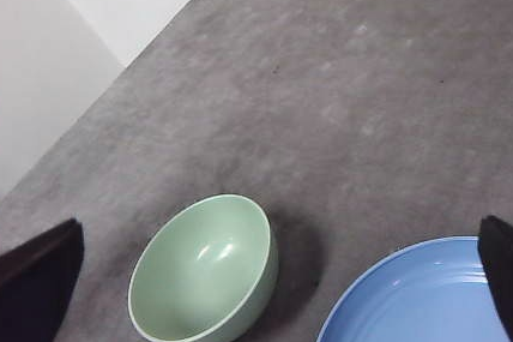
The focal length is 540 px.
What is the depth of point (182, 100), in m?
0.777
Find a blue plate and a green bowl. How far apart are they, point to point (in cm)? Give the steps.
Blue plate: pixel (416, 328), depth ≈ 38.5 cm
Green bowl: pixel (203, 281), depth ≈ 50.9 cm
Difference in the image plane ≈ 16.9 cm
Depth difference = 50.9 - 38.5 = 12.4 cm
Straight-line distance = √(difference in the image plane² + depth difference²) = √(16.9² + 12.4²) = 21.0 cm
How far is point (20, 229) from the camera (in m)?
0.723
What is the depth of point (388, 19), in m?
0.683
